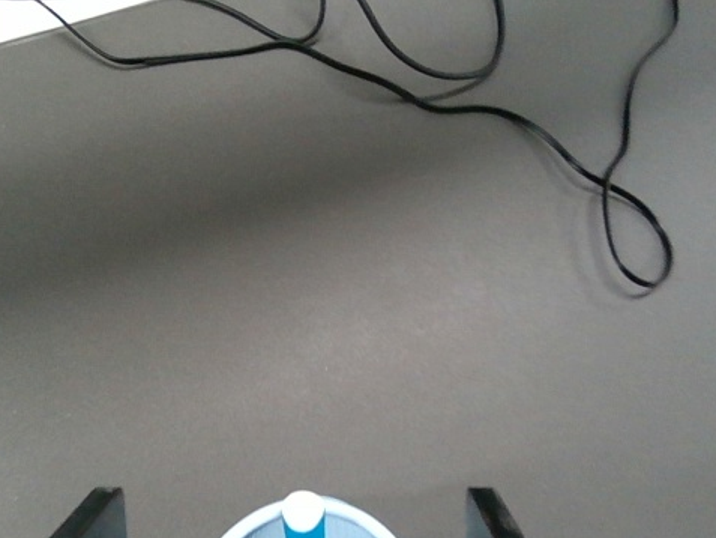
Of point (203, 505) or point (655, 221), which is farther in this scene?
point (655, 221)

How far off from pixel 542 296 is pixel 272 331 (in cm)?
16.7

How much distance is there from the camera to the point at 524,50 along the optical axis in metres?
0.433

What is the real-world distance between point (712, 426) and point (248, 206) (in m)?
0.306

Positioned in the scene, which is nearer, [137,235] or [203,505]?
[203,505]

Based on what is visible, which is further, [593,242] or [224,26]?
[224,26]

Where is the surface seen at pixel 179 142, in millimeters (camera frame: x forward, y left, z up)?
(385, 119, 84)

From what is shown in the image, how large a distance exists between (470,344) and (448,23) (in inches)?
9.49

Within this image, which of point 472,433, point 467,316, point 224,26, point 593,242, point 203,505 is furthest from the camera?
point 224,26

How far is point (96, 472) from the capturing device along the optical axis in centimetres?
30.5

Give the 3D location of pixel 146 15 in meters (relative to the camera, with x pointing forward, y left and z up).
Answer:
(0.422, 0.154, 0.184)

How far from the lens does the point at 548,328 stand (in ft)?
1.171

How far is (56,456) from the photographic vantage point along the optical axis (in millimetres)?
306

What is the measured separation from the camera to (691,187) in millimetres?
401

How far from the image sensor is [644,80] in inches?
16.98

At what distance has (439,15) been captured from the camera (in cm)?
44.0

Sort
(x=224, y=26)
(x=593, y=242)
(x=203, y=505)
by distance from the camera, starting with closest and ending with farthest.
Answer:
(x=203, y=505), (x=593, y=242), (x=224, y=26)

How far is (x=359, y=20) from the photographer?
0.433 metres

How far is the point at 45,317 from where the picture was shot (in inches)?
13.16

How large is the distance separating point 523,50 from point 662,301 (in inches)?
7.91

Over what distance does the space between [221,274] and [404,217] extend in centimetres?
12.1

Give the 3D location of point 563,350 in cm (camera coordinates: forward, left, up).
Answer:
(35.2, -12.2, -4.9)

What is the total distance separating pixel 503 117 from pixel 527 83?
3.5 centimetres
